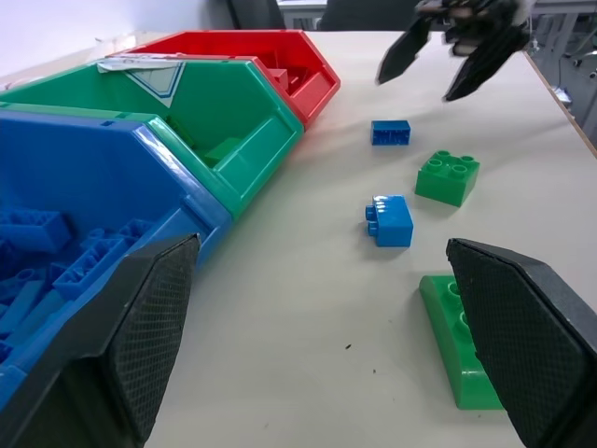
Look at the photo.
Input: Suppose the small blue brick at pixel (388, 215) and the green block at pixel (473, 391) traded spots. Would the small blue brick at pixel (388, 215) then be nearer the camera than the green block at pixel (473, 391)?
Output: Yes
Input: Within the frame, could more equal-width items be lined up side by side to the left of the green block at pixel (473, 391) than to its right?
Output: Yes
Input: If they were matching objects, which would take up fewer pixels in this wrist-camera shot, the green block at pixel (473, 391) or the small blue brick at pixel (388, 215)?
Output: The small blue brick
